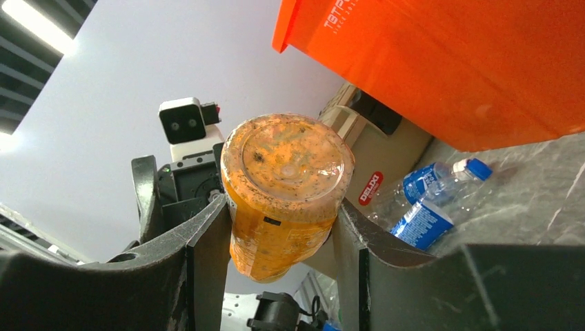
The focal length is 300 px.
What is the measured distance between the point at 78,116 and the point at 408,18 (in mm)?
825

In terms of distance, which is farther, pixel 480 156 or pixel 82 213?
pixel 82 213

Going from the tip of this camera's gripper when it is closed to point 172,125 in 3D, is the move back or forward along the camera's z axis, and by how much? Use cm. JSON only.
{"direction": "forward", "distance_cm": 15.9}

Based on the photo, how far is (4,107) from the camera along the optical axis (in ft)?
8.953

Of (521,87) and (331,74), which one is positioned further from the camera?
(331,74)

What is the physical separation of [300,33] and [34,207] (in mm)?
828

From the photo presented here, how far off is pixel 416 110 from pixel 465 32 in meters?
0.184

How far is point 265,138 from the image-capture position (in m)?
0.133

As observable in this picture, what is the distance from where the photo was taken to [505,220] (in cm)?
36.7

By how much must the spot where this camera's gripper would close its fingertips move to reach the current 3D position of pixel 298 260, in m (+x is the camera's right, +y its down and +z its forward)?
(0.006, 0.031, 0.007)

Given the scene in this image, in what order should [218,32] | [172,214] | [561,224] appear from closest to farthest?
[172,214]
[561,224]
[218,32]

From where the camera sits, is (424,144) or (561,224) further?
(424,144)

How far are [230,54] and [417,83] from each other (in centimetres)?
54.2

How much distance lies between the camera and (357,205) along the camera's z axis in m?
0.617

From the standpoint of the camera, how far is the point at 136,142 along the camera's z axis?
793 mm

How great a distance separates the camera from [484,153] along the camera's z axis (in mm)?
475

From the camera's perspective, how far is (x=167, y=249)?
78mm

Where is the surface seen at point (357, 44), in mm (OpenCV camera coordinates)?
(81, -162, 405)

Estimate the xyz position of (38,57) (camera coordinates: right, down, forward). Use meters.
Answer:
(-2.389, -0.981, 2.723)

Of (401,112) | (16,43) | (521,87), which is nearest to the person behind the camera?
(521,87)

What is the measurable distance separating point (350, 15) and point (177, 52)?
1.898 ft

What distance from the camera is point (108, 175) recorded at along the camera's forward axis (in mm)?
792

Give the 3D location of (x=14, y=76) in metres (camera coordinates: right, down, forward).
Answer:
(-2.605, -0.803, 2.727)

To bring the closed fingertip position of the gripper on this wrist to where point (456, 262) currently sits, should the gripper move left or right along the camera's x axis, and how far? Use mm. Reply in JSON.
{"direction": "right", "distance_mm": 26}

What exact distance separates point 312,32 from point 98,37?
0.645 metres

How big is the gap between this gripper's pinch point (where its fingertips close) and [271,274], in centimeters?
5.7

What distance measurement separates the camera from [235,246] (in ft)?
0.522
